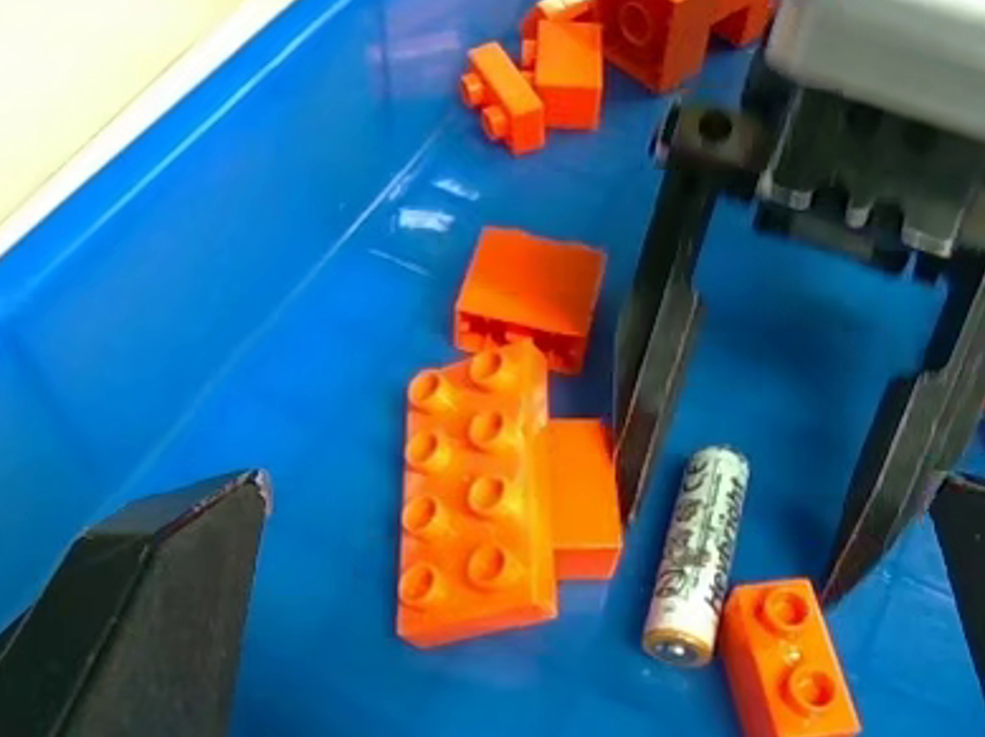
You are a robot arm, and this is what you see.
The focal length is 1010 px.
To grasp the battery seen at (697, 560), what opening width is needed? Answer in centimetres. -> 1.2 cm
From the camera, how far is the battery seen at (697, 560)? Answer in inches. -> 7.2 in
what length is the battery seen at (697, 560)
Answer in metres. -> 0.043 m
